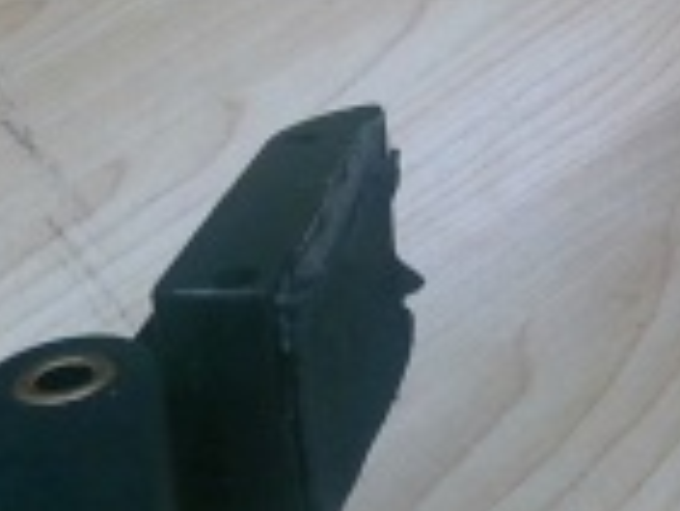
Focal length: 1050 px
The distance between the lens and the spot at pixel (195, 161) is 11.0 inches.
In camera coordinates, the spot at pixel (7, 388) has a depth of 3.1 inches.
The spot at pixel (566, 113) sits 11.3 inches from the camera.
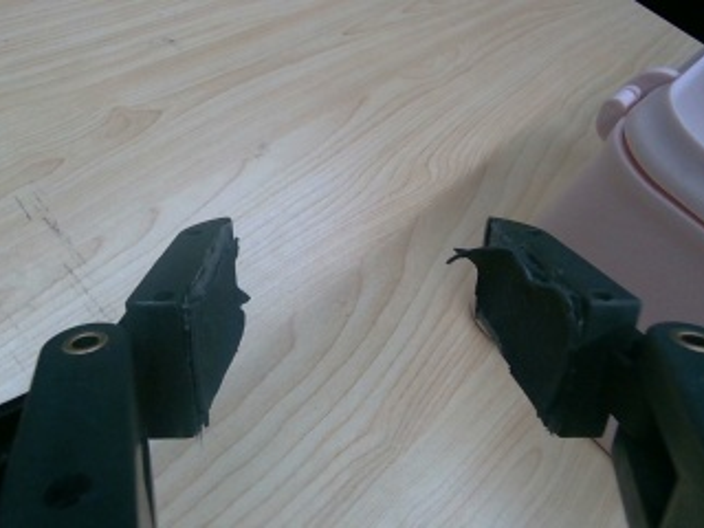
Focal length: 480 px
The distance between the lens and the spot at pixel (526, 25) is 18.5 inches.
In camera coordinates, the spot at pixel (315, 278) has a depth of 10.3 inches.
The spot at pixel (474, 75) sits 15.8 inches from the camera.
